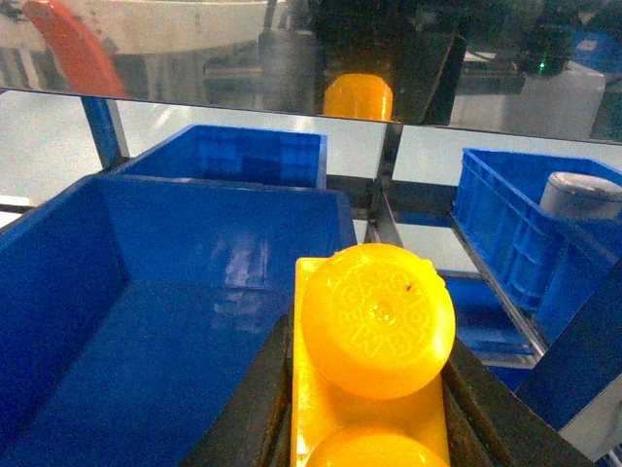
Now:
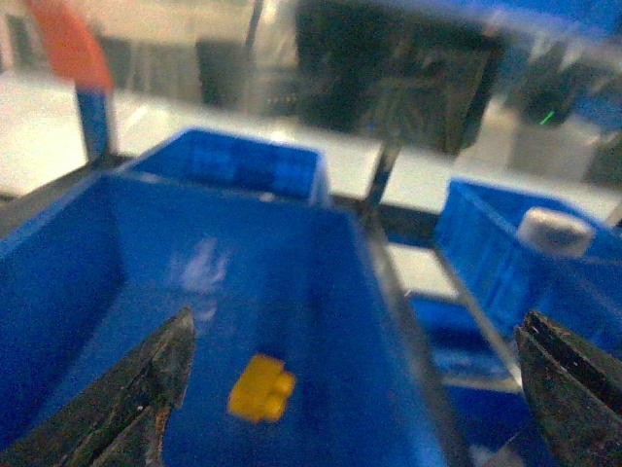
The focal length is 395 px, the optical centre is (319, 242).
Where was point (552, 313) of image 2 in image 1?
[568, 283]
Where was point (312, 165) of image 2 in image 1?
[316, 148]
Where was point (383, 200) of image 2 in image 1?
[396, 179]
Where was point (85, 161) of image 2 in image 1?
[101, 168]
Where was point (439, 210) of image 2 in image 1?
[455, 183]
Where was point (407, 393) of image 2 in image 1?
hidden
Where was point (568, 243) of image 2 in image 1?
[597, 207]
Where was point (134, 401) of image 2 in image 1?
on the gripper
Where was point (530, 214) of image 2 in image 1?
[554, 179]
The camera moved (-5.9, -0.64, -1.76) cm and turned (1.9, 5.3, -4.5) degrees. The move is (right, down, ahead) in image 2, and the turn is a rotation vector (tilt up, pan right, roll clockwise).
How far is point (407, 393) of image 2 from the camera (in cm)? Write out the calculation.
Same point in image 1: hidden, so can't triangulate
Depth by eye ≈ 28.5 cm
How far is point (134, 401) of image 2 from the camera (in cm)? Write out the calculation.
Same point in image 1: it moves with the camera, so can't triangulate
Depth by eye ≈ 7.2 cm
